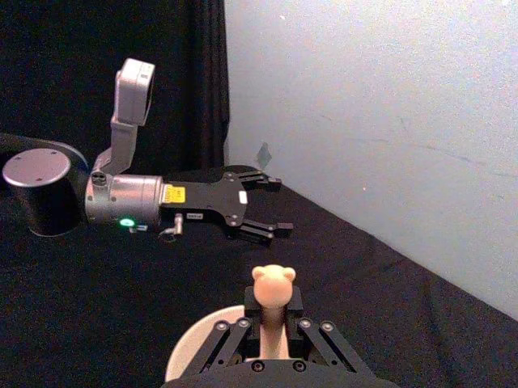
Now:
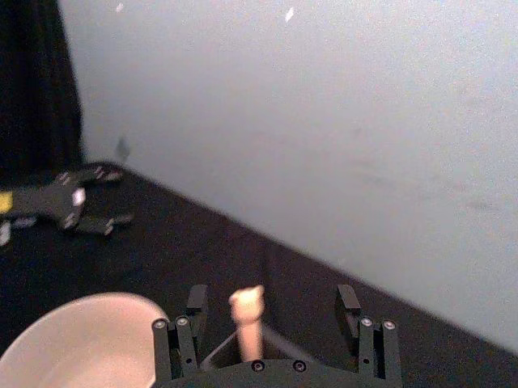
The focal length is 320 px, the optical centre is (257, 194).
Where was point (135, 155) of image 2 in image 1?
[276, 163]
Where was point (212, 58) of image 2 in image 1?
[382, 61]
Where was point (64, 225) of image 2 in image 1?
[229, 225]
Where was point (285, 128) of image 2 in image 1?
[473, 142]
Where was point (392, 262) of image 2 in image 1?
out of view
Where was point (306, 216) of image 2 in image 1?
[488, 252]
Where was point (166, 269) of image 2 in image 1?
[310, 286]
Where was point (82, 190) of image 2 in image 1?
[244, 192]
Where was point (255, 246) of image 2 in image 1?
[412, 277]
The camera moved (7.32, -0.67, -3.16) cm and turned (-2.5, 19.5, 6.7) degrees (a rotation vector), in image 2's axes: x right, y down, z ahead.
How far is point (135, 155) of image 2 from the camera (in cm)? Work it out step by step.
In image 1: (276, 163)
Lens distortion: small
Corrected for the turn = (276, 163) rotated by (2.5, -19.5, -6.7) degrees = (160, 152)
Shift in x = 160 - 135 = 25 px
Pixels from centre = 160 - 257 = -97 px
Depth = (focal length * move right - pixels from centre * move ahead) / shift = (320 * 7.32 - (-97) * (-3.16)) / 25 = (2342.4 - 306.52) / 25 = 2035.88 / 25 = 81.4 cm
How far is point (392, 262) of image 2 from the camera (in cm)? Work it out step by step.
In image 1: out of view, so can't triangulate
Estimated depth ~ 45.5 cm
